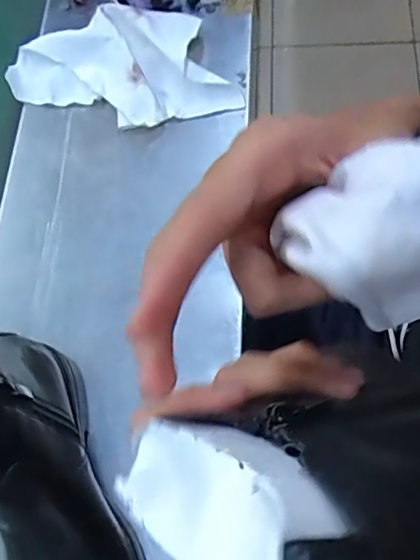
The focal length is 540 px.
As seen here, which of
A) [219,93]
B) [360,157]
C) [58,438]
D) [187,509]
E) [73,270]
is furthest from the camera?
[219,93]

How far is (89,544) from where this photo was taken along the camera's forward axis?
0.32m

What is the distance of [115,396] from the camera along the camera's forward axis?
0.47 metres

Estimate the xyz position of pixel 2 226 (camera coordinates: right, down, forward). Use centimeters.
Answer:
(-18.7, -4.7, 49.7)

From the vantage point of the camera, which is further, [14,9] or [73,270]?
[14,9]

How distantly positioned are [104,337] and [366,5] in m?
1.58

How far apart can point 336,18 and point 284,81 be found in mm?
362

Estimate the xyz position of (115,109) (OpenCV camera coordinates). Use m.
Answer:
(-0.091, -0.165, 0.535)

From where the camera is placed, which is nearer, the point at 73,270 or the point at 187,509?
the point at 187,509

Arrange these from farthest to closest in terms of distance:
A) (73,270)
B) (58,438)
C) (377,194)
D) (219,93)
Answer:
(219,93), (73,270), (58,438), (377,194)

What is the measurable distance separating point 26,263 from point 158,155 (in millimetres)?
162

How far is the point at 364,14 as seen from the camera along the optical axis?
5.386 ft

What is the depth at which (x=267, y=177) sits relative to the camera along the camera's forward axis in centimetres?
18.3

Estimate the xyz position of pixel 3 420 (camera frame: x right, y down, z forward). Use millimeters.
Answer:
(-114, 78, 302)

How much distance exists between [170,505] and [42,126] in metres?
0.48

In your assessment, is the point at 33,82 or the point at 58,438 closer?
the point at 58,438

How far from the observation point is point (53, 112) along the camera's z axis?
21.75 inches

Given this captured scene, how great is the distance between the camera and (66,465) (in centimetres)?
33.6

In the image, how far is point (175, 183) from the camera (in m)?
0.52

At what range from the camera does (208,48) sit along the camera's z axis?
1.869 feet

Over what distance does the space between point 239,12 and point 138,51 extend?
0.12 metres

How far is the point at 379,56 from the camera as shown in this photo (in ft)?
4.90

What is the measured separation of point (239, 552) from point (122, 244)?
0.40 metres
